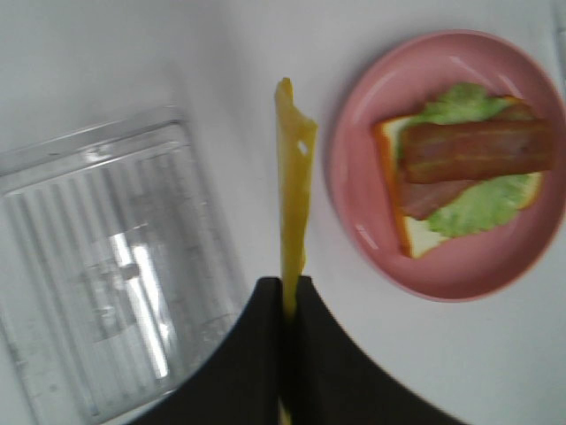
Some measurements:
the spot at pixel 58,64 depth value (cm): 29.9
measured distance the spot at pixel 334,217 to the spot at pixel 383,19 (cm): 16.2
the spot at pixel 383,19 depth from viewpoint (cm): 34.9
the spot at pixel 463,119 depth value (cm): 33.6
